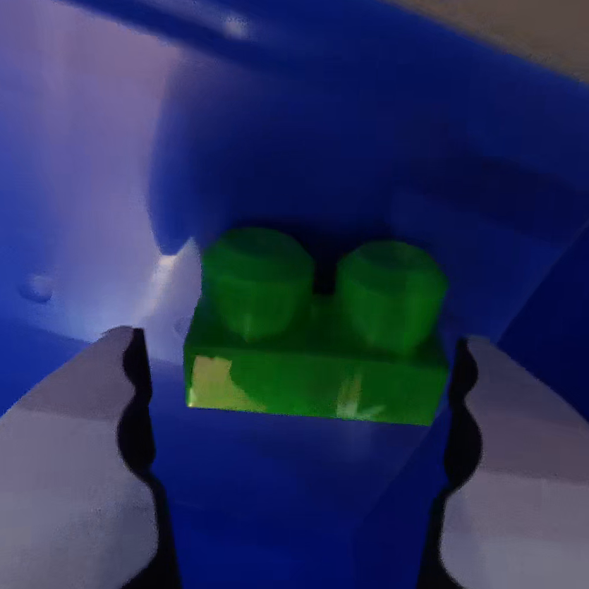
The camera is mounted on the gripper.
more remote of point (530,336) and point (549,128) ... point (530,336)
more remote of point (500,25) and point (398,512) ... point (398,512)
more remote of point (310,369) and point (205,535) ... point (205,535)
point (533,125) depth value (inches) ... 3
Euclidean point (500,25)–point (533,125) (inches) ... 3
